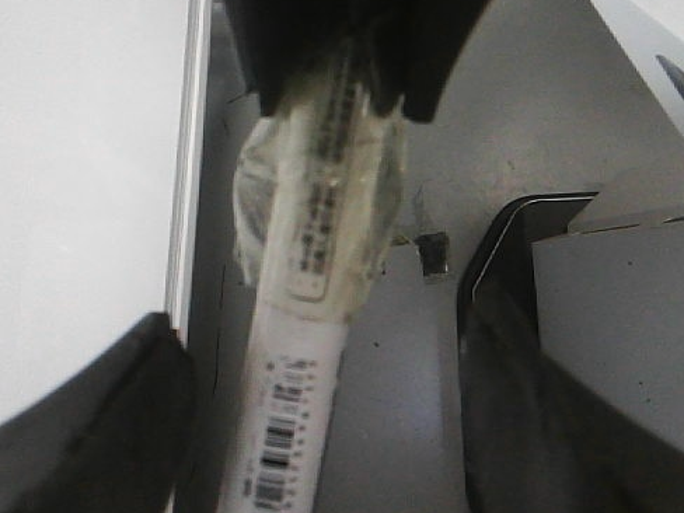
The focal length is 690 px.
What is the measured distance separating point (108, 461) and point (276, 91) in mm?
57

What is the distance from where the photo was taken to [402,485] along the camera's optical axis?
1.04 m

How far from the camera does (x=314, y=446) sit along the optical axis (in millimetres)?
103

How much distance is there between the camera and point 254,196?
113mm

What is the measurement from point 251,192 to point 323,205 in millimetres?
19

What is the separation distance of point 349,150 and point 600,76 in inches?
44.45

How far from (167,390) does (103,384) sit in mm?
19

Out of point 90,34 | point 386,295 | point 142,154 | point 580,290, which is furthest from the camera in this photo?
point 386,295

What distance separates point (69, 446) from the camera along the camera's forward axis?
0.08 metres

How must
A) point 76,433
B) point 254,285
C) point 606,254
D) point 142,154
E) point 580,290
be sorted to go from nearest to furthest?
point 76,433, point 254,285, point 142,154, point 606,254, point 580,290

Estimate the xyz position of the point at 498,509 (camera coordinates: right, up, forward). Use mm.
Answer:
(23, -36, 104)

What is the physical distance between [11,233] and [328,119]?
28.8 cm

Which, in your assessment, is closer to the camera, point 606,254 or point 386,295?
point 606,254

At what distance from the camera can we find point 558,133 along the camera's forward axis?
110.2 cm

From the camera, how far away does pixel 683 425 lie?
0.57 m

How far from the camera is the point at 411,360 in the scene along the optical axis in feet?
3.51

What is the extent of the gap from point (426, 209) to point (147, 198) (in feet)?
2.45

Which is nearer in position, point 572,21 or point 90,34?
point 90,34

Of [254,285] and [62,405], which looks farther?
[254,285]

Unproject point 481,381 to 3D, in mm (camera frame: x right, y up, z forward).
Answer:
(22, -20, 112)

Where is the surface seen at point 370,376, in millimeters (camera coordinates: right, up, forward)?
(44, -183, 1073)

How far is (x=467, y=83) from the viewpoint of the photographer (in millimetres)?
1133

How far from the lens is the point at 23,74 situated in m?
0.34
